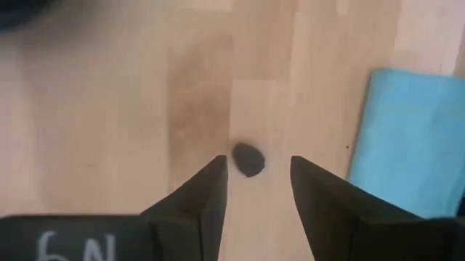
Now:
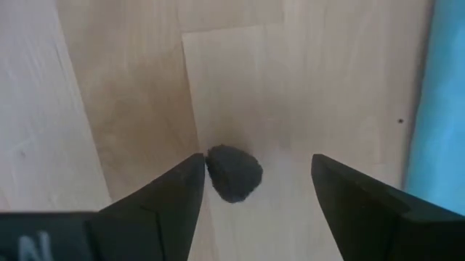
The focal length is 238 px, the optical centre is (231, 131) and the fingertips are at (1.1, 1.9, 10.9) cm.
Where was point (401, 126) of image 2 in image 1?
[347, 150]
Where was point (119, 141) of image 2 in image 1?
[184, 134]
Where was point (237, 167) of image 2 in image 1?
[253, 156]
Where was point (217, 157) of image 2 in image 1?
[239, 149]
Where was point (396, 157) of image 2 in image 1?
[343, 167]
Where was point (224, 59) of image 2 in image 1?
[253, 97]
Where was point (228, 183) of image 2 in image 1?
[247, 165]
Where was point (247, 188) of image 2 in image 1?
[255, 170]
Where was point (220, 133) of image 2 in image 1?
[243, 137]
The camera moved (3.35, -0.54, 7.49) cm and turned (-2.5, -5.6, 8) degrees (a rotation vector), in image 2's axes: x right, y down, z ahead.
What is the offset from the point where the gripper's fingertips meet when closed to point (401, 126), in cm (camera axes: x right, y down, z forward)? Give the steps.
Match in image 1: (347, 150)
Lens distortion: small
With the camera's turn undone = (347, 150) rotated by (2.5, 5.6, -8) degrees = (378, 121)
Shift in x = 378 - 401 = -23 px
Pixels from centre = 378 - 231 = 147 px
Depth = (focal length * move right - pixels from centre * move ahead) / shift = (238 * 3.35 - 147 * 7.49) / (-23) = (797.3 - 1101.03) / (-23) = -303.73 / (-23) = 13.2 cm
Right of the camera = (x - centre x) * depth / focal length = (401 - 231) * 13.2 / 238 = 9.4 cm
Down from the camera = (y - centre y) * depth / focal length = (126 - 131) * 13.2 / 238 = -0.3 cm
From the fingertips = (right, down, depth) - fingertips = (9.4, -0.3, 13.2) - (1.1, 1.9, 10.9) = (8.3, -2.2, 2.3) cm
Between the fingers? no
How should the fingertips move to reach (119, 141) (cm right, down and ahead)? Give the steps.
Match in image 1: (184, 134)
Lens distortion: small
With the camera's turn undone = (184, 134) rotated by (2.5, 5.6, -8) degrees = (208, 128)
Shift in x = 208 - 119 = 89 px
Pixels from centre = 208 - 231 = -23 px
Depth = (focal length * move right - pixels from centre * move ahead) / shift = (238 * 3.35 - (-23) * 7.49) / 89 = (797.3 - (-172.27)) / 89 = 969.57 / 89 = 10.9 cm
Right of the camera = (x - centre x) * depth / focal length = (119 - 231) * 10.9 / 238 = -5.1 cm
Down from the camera = (y - centre y) * depth / focal length = (141 - 131) * 10.9 / 238 = 0.5 cm
From the fingertips = (right, down, depth) - fingertips = (-5.1, 0.5, 10.9) - (1.1, 1.9, 10.9) = (-6.2, -1.4, 0.0) cm
Between the fingers? no
